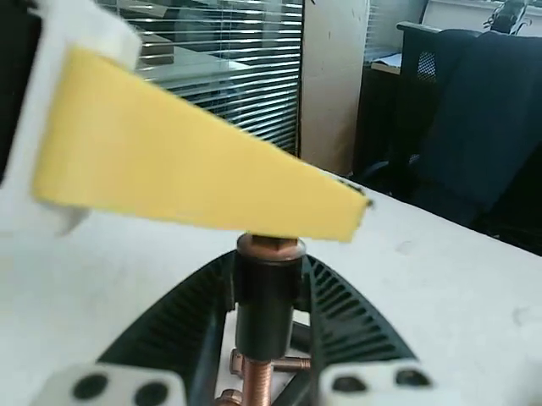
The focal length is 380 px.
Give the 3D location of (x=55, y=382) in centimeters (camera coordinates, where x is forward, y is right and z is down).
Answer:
(7.3, -4.2, 3.4)

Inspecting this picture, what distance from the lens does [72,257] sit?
32.7 centimetres

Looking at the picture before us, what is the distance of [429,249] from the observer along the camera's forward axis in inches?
15.33

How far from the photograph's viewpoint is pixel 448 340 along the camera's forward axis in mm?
290

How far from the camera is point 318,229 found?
0.398ft

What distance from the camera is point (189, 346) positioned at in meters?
0.09

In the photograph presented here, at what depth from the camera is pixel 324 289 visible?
0.362ft

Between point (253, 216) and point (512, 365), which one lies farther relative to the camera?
point (512, 365)

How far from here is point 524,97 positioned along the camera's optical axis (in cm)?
56.7

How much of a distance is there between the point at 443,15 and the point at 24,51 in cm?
238.1

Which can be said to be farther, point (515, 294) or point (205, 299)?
point (515, 294)

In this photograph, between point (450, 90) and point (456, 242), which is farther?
point (450, 90)

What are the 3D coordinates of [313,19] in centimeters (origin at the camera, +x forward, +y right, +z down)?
(148.2, 13.5, -70.9)

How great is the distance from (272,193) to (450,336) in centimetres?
25.6

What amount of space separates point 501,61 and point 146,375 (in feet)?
2.17

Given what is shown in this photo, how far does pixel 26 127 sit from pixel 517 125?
2.208 feet

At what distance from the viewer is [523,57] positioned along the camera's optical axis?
0.56 meters

